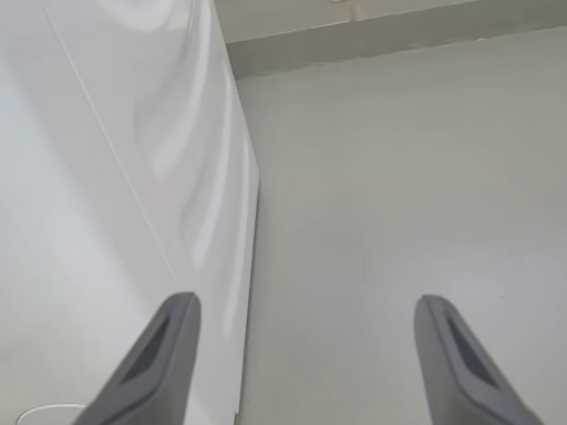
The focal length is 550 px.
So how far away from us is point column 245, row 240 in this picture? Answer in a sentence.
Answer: Point column 245, row 240 sits 65.6 centimetres from the camera.
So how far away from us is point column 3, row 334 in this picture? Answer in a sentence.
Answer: Point column 3, row 334 sits 35.2 centimetres from the camera.
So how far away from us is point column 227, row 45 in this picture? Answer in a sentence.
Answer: Point column 227, row 45 sits 106.6 centimetres from the camera.
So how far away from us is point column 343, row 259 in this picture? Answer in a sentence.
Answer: Point column 343, row 259 sits 67.0 centimetres from the camera.
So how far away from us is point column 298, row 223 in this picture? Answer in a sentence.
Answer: Point column 298, row 223 sits 73.8 centimetres from the camera.
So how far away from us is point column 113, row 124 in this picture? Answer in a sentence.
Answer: Point column 113, row 124 sits 33.0 centimetres from the camera.
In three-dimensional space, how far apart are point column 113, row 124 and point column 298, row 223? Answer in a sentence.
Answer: Point column 113, row 124 and point column 298, row 223 are 43.0 centimetres apart.
